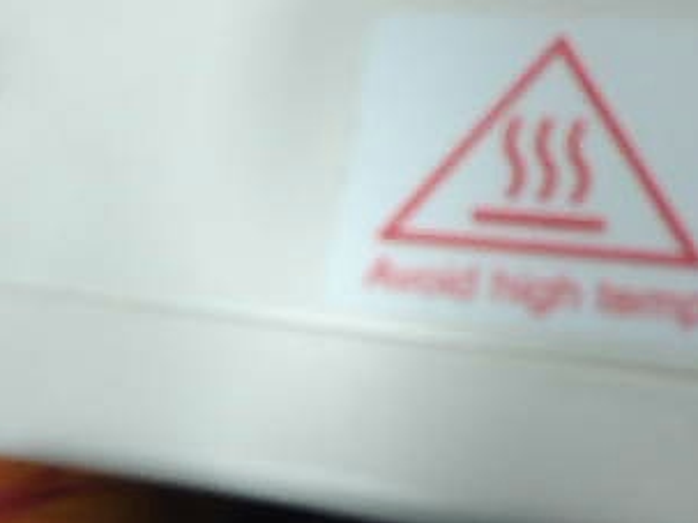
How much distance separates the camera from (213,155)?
79 millimetres

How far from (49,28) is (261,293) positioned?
3.0 cm

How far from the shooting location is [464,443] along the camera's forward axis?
0.069 m

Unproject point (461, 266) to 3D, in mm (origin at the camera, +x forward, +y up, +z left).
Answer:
(72, 0, -8)

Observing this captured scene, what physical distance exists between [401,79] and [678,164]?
0.020 m

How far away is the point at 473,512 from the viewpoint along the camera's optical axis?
0.068m

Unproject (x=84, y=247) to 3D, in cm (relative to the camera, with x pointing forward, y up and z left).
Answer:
(8.0, 0.1, 2.0)

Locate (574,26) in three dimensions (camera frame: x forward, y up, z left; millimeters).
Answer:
(73, 16, -16)

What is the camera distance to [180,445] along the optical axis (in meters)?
0.075

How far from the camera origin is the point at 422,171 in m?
0.074

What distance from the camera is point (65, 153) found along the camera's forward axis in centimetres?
8.2

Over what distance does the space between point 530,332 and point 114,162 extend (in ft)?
0.115

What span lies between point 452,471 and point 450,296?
1.2cm

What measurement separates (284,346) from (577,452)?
21 mm

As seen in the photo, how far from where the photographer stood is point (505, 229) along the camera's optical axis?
0.071 meters

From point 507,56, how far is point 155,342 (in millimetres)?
33

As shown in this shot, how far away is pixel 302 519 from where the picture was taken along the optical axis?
0.349 ft

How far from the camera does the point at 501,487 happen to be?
68 millimetres
